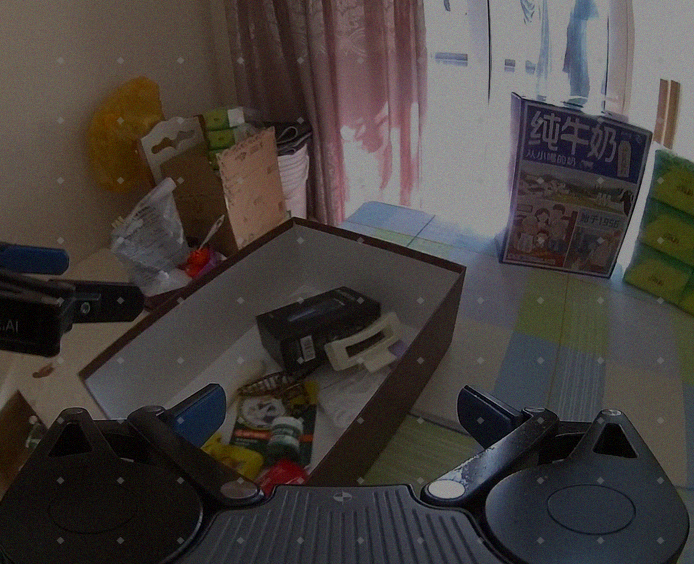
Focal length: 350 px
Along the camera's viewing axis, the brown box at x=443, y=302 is 0.320 m out.
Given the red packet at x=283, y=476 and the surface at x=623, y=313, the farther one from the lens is the surface at x=623, y=313.
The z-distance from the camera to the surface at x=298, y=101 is 1.549 m.
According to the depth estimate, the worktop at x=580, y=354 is 0.391 m from the camera.
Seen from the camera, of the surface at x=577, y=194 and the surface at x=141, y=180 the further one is the surface at x=141, y=180.
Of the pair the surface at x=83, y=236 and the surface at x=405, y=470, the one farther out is the surface at x=83, y=236.
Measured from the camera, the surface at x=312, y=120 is 1.503 m away.
